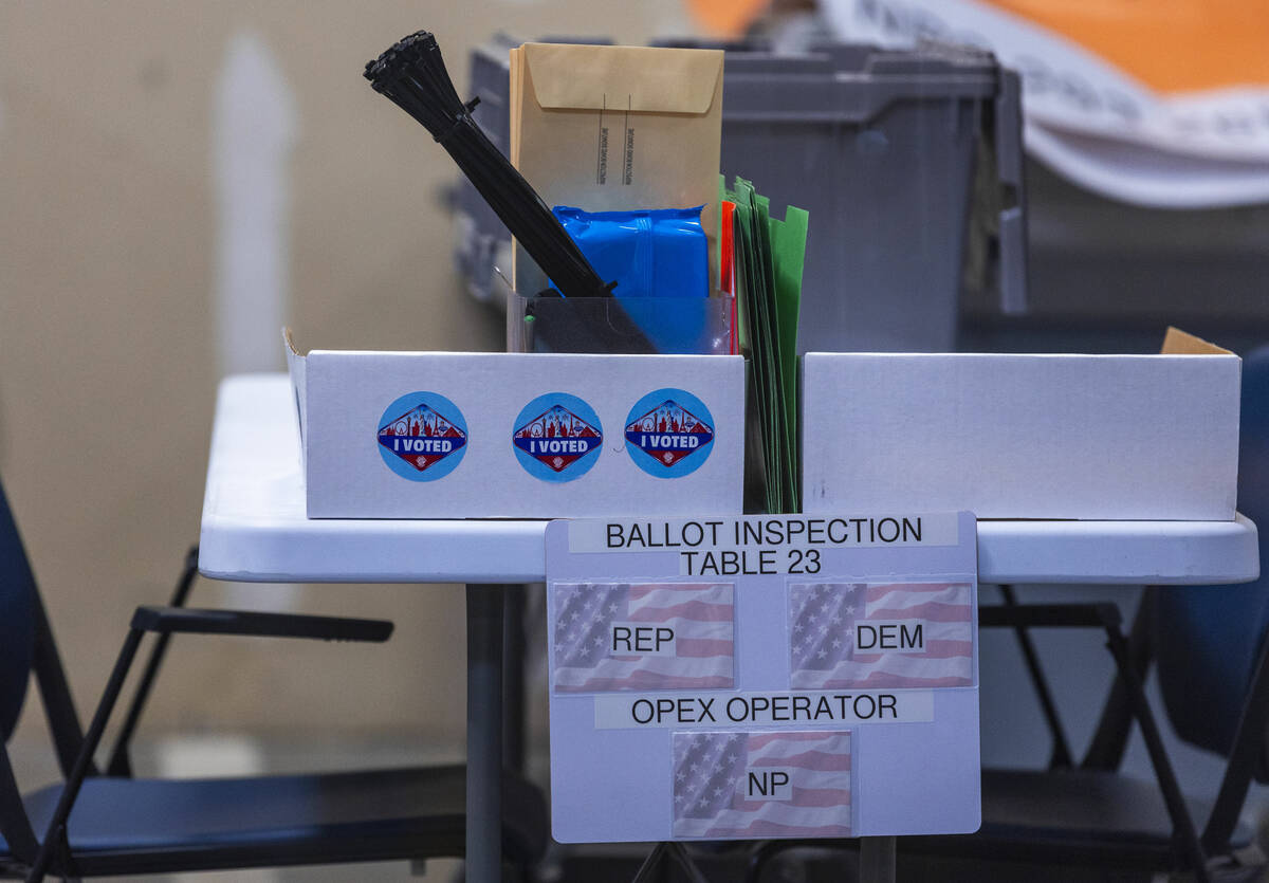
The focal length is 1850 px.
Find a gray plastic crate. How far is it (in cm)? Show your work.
Pixel: (858, 180)
Edge pixels: (477, 93), (1022, 215)
Apparent span = √((1022 - 477)² + (215 - 93)²) = 558 px
Physical span ≈ 60.0 cm
Distance from the camera = focal length × physical span / apparent span = 1850 × 60.0 / 558 = 198.9 cm
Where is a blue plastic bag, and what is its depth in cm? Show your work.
Pixel: (643, 249)
Edge pixels: (552, 210), (709, 268)
Apparent span = √((709 - 552)² + (268 - 210)²) = 167 px
Physical span ≈ 12.2 cm
Distance from the camera = focal length × physical span / apparent span = 1850 × 12.2 / 167 = 135.1 cm
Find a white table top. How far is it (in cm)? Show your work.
Pixel: (510, 550)
Edge pixels: (205, 503), (1256, 565)
Apparent span = √((1256 - 205)² + (565 - 503)²) = 1053 px
Physical span ≈ 73.6 cm
Distance from the camera = focal length × physical span / apparent span = 1850 × 73.6 / 1053 = 129.3 cm
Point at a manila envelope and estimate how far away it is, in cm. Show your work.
Pixel: (615, 132)
Edge pixels: (512, 120), (719, 145)
Apparent span = √((719 - 512)² + (145 - 120)²) = 209 px
Physical span ≈ 15.7 cm
Distance from the camera = focal length × physical span / apparent span = 1850 × 15.7 / 209 = 139.0 cm
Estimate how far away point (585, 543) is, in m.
1.286
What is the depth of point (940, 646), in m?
1.311
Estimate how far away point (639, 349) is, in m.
1.322
